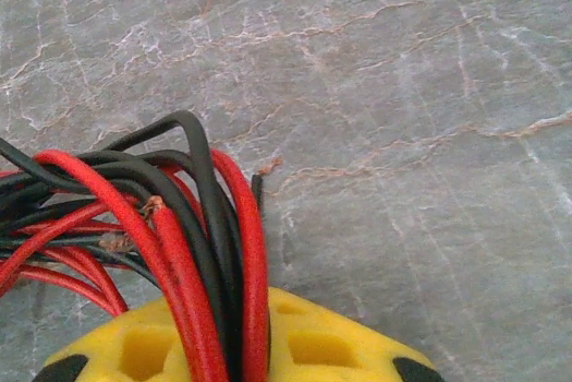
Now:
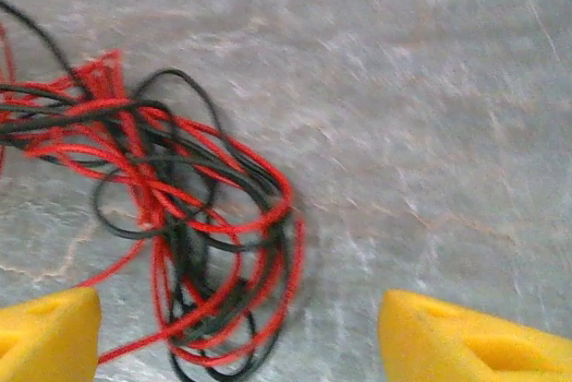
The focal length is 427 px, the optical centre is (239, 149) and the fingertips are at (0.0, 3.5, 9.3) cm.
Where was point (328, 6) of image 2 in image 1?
[111, 6]
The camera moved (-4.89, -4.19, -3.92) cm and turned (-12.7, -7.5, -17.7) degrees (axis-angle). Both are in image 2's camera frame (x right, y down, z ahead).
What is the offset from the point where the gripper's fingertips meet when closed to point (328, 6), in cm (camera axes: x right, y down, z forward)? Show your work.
In image 1: (111, 6)
Lens distortion: small
Corrected for the turn = (111, 6) rotated by (12.7, 7.5, 17.7) degrees = (227, -131)
Parallax in y = -131 − 6 = -137 px
Pixels from centre = -131 − 149 = -280 px
Depth = (focal length × move down − pixels from centre × move ahead) / parallax = (427 × (-4.19) − (-280) × (-3.92)) / (-137) = (-1789.13 − 1097.6) / (-137) = -2886.73 / (-137) = 21.1 cm
Right of the camera = (x − centre x) × depth / focal length = (328 − 239) × 21.1 / 427 = 4.4 cm
Down from the camera = (y − centre y) × depth / focal length = (6 − 149) × 21.1 / 427 = -7.1 cm
From the fingertips = (right, down, depth) − fingertips = (4.4, -7.1, 21.1) − (0.0, 3.5, 9.3) = (4.4, -10.6, 11.8) cm
Between the fingers? no
